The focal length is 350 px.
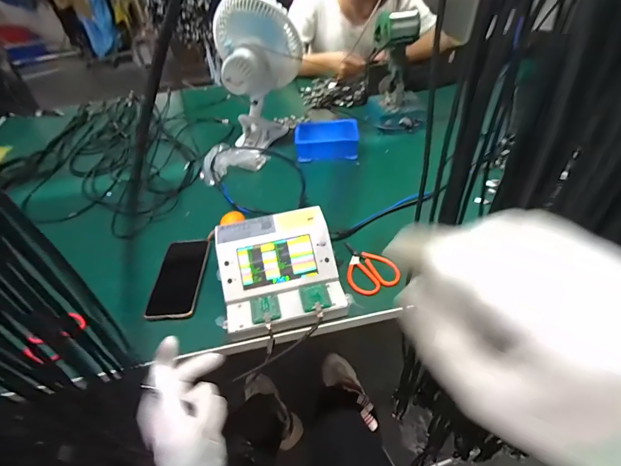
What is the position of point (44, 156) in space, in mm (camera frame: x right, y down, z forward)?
(-706, -203, 927)

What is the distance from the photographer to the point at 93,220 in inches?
27.57

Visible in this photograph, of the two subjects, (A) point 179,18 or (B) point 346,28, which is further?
(A) point 179,18

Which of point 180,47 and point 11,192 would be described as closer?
point 11,192

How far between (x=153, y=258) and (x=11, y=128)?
91.2 cm

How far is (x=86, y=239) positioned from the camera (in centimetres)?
66.1

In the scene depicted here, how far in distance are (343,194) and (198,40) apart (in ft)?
4.229

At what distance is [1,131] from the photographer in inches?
44.02

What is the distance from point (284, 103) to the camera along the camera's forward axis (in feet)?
3.562

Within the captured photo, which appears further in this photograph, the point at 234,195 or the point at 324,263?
the point at 234,195

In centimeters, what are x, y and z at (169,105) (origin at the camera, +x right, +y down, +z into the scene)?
(-44.7, -40.3, 110.2)

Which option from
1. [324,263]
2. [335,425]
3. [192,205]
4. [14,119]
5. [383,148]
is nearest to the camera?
[324,263]

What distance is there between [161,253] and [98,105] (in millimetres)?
718

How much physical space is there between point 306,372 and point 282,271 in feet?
2.684

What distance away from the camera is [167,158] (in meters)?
0.868

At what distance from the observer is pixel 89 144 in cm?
93.9

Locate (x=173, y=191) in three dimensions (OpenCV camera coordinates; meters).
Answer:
(-0.300, -0.091, 0.764)

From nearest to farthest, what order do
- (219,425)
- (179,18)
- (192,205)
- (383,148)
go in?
(219,425) → (192,205) → (383,148) → (179,18)

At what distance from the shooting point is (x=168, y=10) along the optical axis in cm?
148.6

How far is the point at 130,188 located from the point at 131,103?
0.480m

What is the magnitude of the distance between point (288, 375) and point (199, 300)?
0.780 m

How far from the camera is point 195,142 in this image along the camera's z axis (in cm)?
91.1

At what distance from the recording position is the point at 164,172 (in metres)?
0.825
